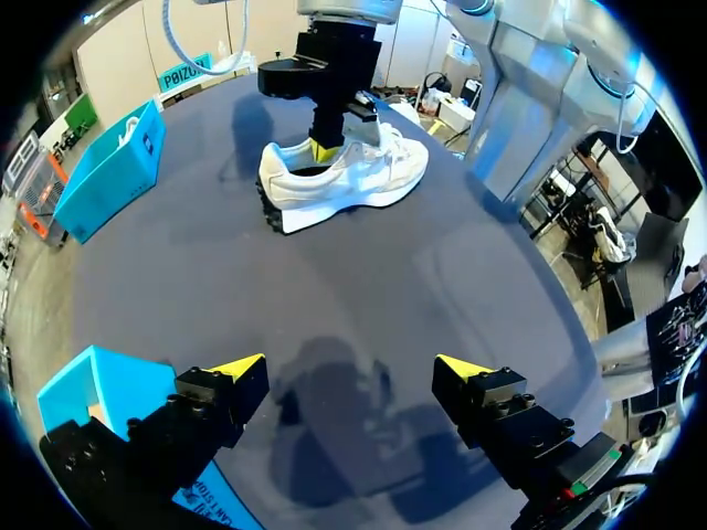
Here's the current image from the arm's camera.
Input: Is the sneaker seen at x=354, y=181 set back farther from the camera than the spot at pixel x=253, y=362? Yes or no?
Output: yes
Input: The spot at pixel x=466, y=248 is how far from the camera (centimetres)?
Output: Approximately 33.9 cm.
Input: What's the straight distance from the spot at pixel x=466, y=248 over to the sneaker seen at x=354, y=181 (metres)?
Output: I'd say 0.203 m.
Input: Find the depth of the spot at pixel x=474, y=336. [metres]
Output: The camera is 0.280 m from the spot at pixel x=474, y=336.
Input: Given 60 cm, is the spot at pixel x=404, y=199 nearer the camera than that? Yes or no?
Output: yes
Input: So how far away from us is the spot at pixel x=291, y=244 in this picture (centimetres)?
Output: Its depth is about 31.9 cm.
